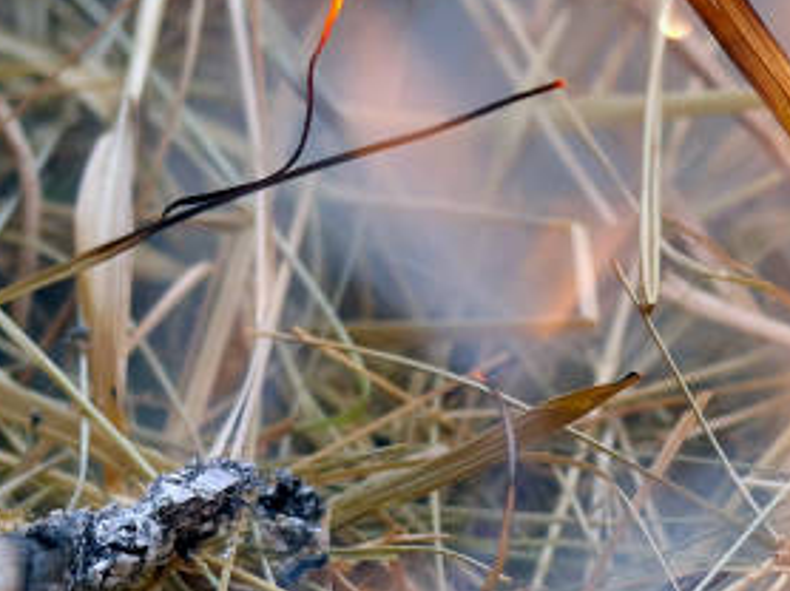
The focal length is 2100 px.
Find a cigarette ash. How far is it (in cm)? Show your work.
Pixel: (166, 532)
Edges: (26, 569), (316, 492)
Span in the image = sqrt((316 - 26)**2 + (569 - 492)**2) = 300 px
Actual span ~ 1.9 cm
Depth = focal length * actual span / span in the image = 2100 * 1.9 / 300 = 13.3 cm
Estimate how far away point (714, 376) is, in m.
0.164
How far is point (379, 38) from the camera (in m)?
0.181
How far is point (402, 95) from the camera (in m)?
0.180
